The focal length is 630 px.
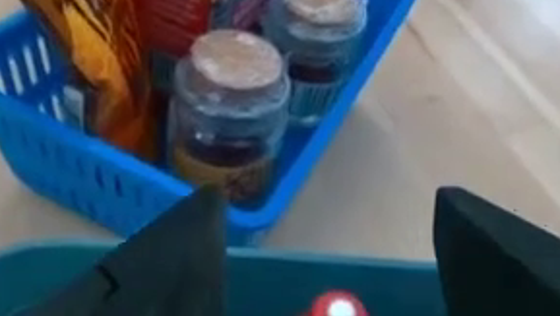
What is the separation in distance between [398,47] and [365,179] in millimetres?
102

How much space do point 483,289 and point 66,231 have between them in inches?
6.66

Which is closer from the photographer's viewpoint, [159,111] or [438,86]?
[159,111]

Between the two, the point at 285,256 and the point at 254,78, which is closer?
the point at 285,256

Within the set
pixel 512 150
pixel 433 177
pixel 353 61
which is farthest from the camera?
pixel 512 150

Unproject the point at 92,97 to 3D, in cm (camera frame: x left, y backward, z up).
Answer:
(5.5, -18.2, 1.8)

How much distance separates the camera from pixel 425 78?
0.317 meters

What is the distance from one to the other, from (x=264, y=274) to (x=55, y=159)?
82 millimetres

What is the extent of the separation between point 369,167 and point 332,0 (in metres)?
0.072

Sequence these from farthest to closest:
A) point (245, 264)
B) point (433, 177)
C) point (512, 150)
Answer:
point (512, 150) → point (433, 177) → point (245, 264)

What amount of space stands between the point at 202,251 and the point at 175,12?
0.504ft

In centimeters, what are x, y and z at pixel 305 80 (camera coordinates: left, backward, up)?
(-1.0, -24.9, 3.1)

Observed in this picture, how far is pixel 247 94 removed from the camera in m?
0.196

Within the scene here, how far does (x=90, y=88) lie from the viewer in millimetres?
178

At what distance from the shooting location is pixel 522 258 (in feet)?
0.254

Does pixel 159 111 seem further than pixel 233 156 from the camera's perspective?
Yes

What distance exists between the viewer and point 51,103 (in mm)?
230

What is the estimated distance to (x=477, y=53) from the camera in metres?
0.340

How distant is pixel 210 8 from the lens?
215 mm

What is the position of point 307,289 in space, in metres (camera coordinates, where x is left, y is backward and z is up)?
(-0.007, -0.159, -0.032)

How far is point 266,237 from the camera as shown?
23.4 centimetres

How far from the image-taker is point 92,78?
0.576 ft

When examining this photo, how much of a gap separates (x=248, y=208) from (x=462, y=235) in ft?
0.456
